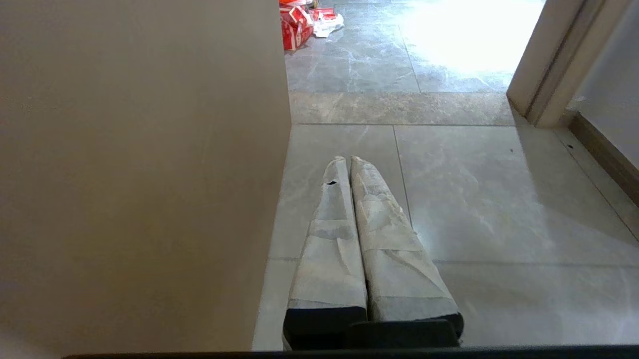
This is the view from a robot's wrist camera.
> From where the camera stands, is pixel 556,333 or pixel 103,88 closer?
Pixel 103,88
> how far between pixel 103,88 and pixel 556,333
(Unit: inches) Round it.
37 in
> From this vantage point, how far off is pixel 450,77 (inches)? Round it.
61 in
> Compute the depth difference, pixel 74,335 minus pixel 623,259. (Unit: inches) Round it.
-24 in
